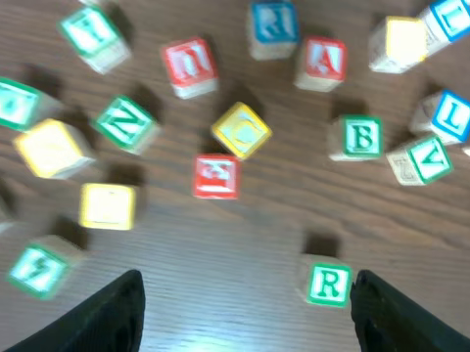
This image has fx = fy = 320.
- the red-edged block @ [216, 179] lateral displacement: Left: 0.8 in.
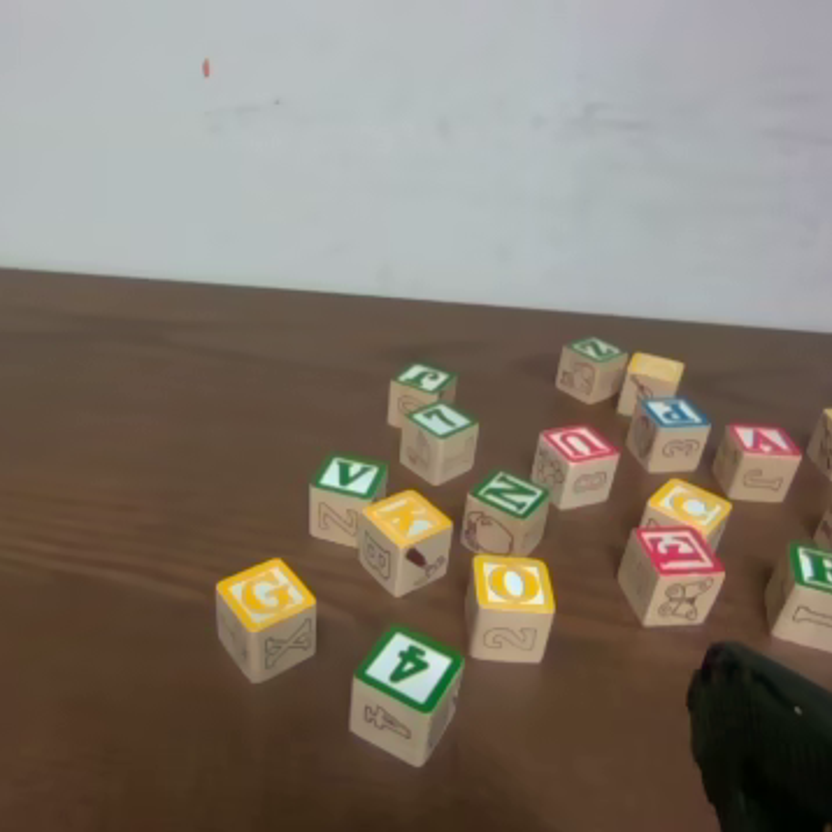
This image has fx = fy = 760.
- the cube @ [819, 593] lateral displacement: Right: 7.8 in.
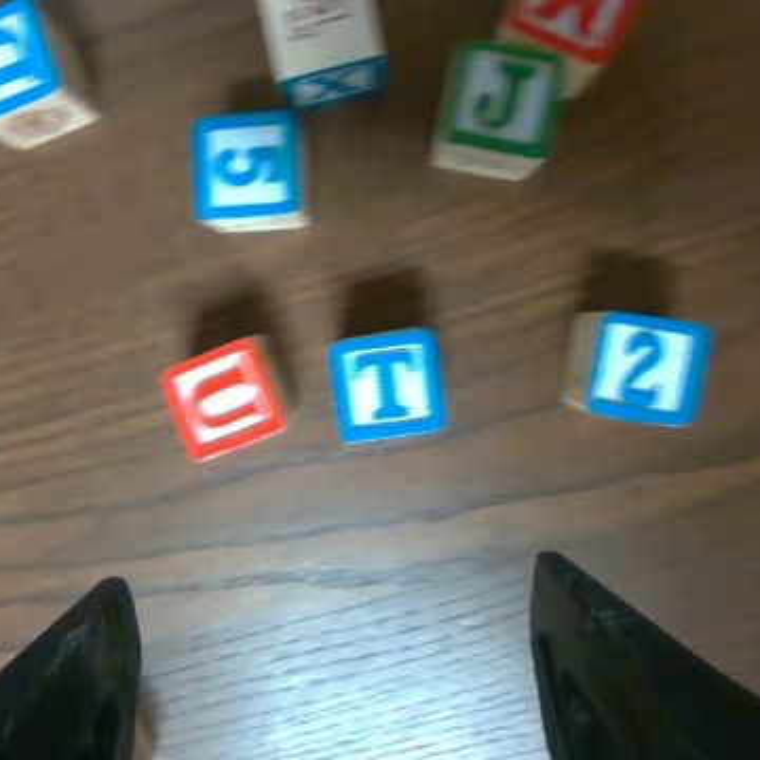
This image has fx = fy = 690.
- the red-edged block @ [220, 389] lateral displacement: Left: 1.1 in.
